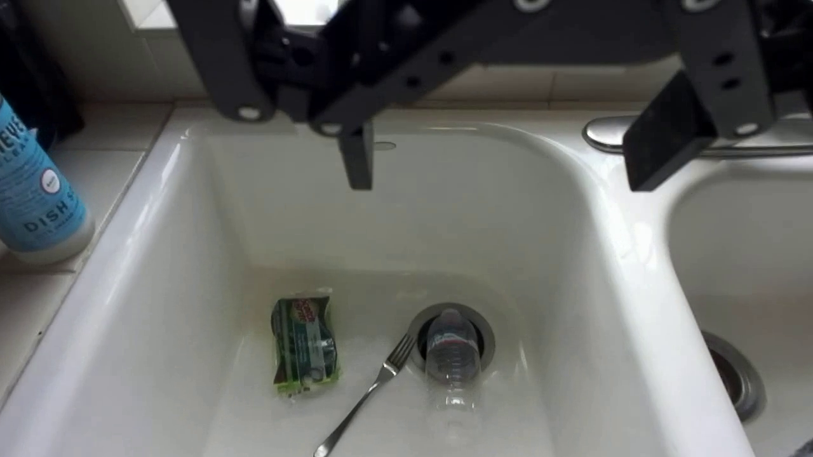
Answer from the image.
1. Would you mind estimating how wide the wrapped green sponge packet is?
2.0 in
